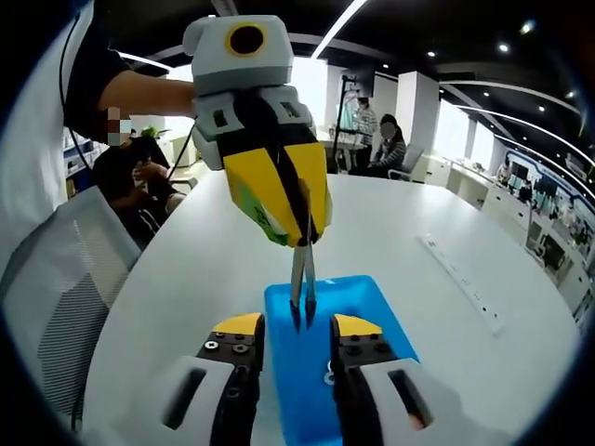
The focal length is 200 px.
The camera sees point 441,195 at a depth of 28 in.
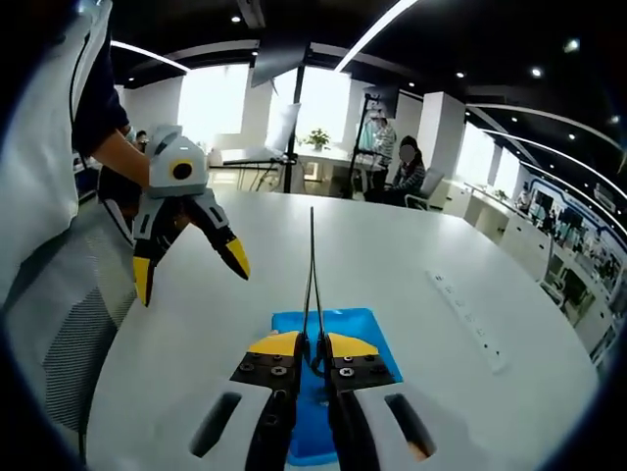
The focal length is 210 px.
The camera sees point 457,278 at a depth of 16 in.
